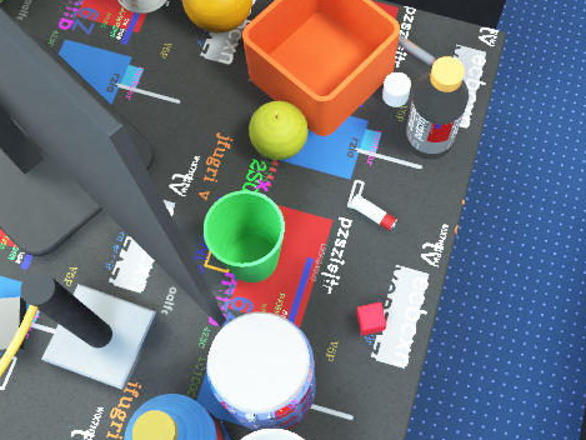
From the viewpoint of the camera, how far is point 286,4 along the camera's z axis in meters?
0.835

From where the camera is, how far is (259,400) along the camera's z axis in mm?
609

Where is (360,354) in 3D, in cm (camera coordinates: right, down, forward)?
(6.6, 13.2, 76.9)

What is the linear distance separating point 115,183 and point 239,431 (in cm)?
36.0

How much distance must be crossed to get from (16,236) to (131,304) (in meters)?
0.141

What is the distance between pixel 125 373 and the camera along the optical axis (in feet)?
2.484

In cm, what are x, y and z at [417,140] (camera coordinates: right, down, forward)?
(13.0, -8.2, 80.8)

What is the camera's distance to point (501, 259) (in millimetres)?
1489

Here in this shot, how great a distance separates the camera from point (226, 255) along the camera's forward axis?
2.592 ft

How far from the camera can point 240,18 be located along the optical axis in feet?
2.833

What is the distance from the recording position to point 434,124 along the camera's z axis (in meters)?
0.762

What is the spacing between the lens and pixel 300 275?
79.9 centimetres

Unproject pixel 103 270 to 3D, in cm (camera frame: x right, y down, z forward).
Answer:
(-19.1, 5.1, 80.9)

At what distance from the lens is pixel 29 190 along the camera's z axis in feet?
2.727
